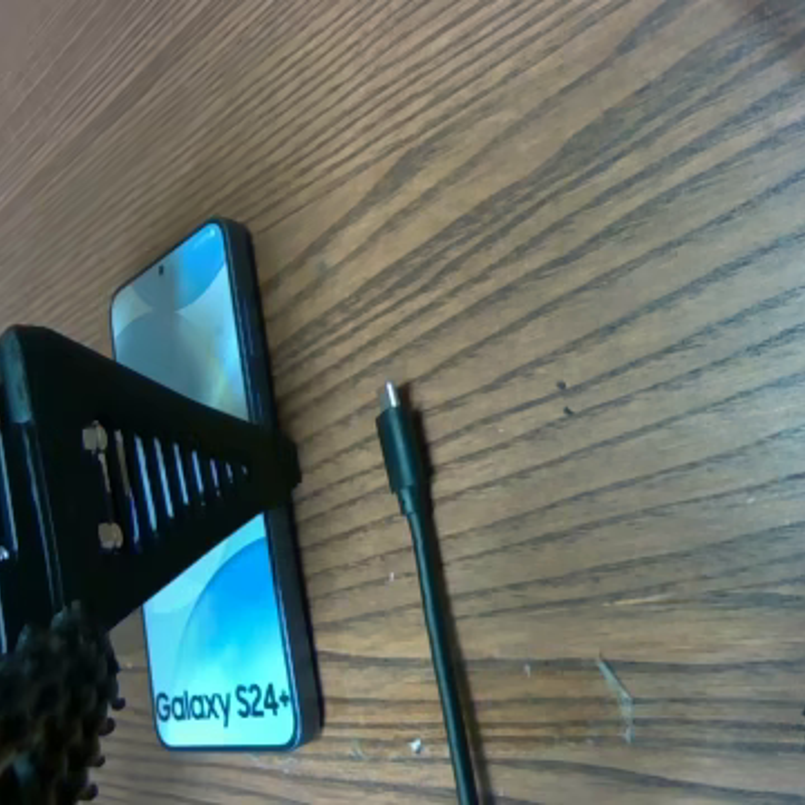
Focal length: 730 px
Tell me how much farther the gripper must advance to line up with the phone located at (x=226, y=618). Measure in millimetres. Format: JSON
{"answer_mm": 93}
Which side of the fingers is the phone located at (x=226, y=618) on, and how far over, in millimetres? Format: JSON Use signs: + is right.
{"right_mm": -76}
